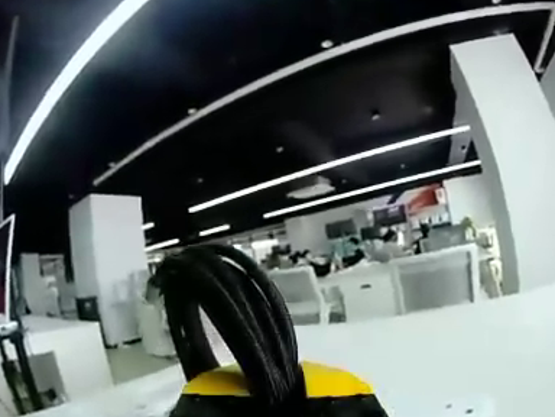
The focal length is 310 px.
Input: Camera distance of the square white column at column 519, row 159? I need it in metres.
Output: approx. 1.8 m
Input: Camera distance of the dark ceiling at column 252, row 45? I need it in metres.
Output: approx. 2.3 m
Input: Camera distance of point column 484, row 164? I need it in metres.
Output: approx. 2.3 m
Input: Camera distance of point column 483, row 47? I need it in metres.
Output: approx. 2.0 m
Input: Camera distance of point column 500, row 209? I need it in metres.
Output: approx. 2.1 m
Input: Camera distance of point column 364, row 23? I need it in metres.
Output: approx. 2.2 m
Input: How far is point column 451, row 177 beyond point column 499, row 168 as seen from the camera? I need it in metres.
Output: approx. 2.3 m
